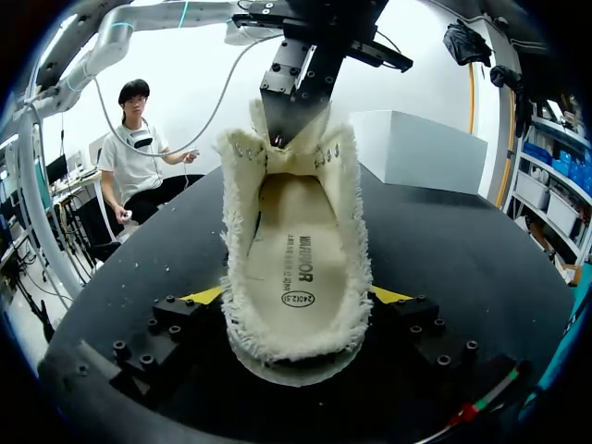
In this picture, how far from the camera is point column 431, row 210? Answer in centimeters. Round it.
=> Around 25cm.
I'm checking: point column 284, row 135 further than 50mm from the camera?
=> Yep.
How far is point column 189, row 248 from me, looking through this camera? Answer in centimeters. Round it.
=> Around 17cm.
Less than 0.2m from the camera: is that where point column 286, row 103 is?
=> Yep.
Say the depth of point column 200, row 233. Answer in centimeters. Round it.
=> Around 19cm.
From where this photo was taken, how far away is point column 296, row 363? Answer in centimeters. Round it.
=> Around 6cm.
